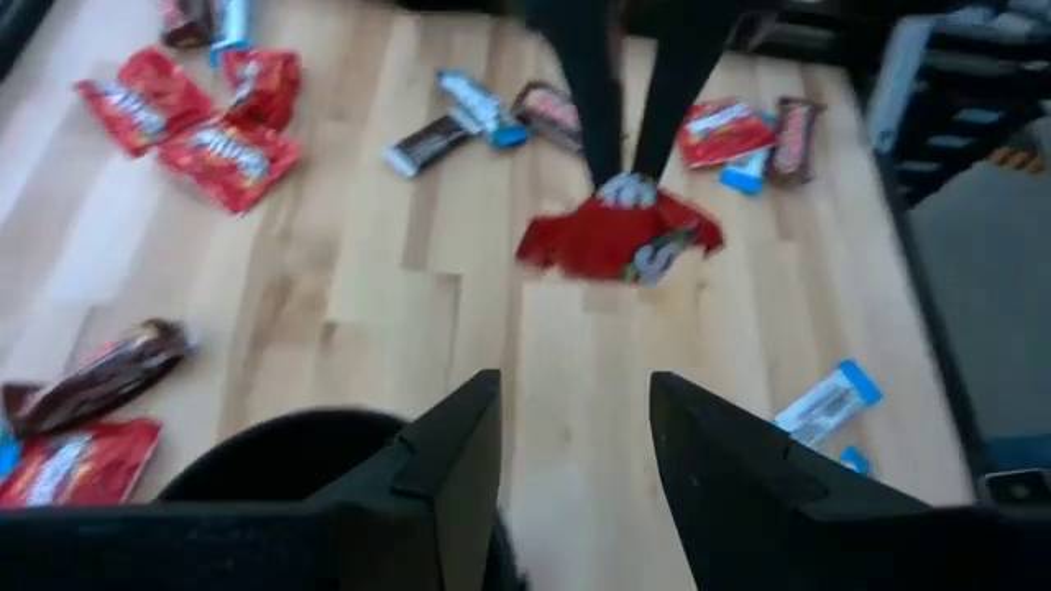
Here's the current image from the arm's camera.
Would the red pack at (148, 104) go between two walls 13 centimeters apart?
yes
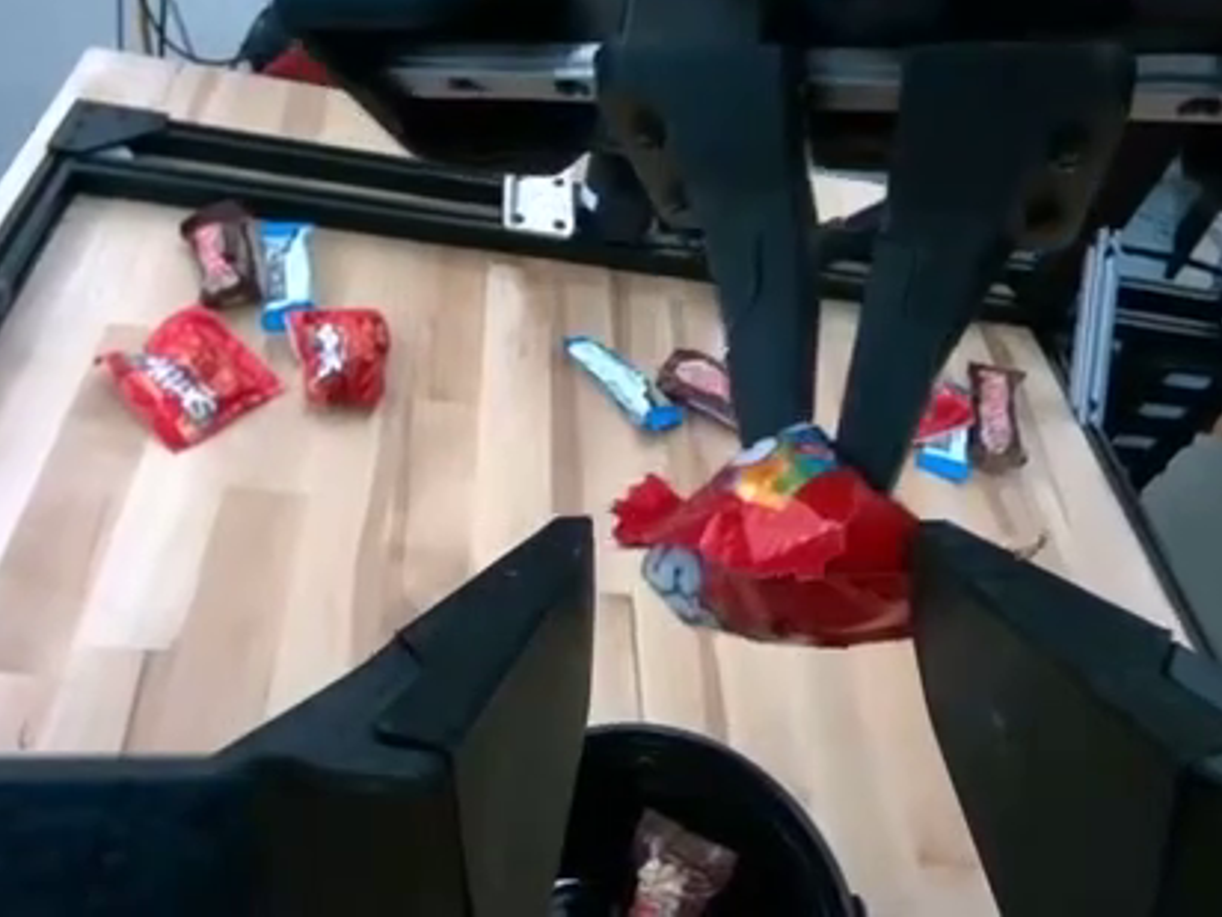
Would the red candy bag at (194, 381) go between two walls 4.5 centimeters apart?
no
